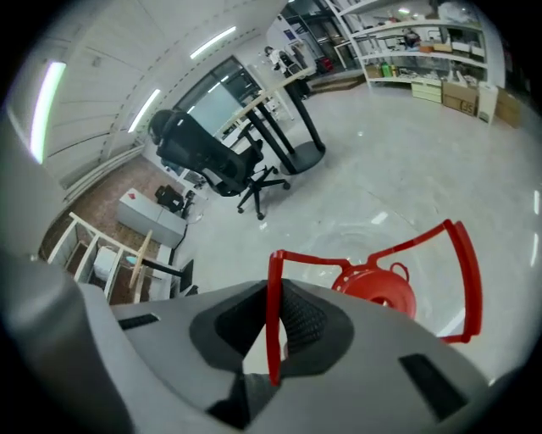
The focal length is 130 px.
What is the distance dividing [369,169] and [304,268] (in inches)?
33.01

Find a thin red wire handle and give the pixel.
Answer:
(273, 314)

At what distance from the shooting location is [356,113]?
1.210 meters

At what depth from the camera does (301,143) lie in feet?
5.053

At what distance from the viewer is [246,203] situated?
60.90 inches

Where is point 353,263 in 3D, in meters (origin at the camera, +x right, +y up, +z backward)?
(0.410, -0.231, -0.592)

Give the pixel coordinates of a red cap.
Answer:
[376, 288]

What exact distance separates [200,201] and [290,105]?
374.0cm

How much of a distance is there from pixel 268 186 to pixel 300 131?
1.129 m

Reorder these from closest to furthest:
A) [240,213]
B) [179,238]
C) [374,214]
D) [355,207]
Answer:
[374,214] → [355,207] → [240,213] → [179,238]

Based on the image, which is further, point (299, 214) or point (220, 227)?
point (220, 227)

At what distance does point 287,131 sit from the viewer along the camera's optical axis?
6.633ft

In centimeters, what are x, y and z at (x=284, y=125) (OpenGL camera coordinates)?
(20.3, 189.1, -227.1)

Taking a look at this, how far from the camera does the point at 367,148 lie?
880mm

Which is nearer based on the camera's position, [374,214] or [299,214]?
[374,214]

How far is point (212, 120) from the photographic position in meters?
3.607

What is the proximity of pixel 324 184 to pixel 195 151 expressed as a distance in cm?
101.1

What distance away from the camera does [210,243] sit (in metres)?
1.620

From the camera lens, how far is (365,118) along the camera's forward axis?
1.065 metres
